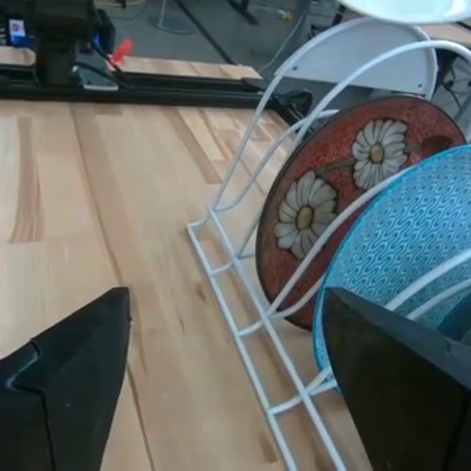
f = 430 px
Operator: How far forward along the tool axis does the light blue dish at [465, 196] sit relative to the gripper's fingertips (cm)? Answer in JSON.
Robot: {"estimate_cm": 18.2}
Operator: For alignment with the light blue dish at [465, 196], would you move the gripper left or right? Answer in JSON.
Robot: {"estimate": "right"}
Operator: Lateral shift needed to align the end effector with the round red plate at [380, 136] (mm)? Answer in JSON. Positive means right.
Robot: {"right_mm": 133}
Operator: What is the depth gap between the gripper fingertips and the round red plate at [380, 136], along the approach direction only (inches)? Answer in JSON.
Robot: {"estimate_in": 9.9}
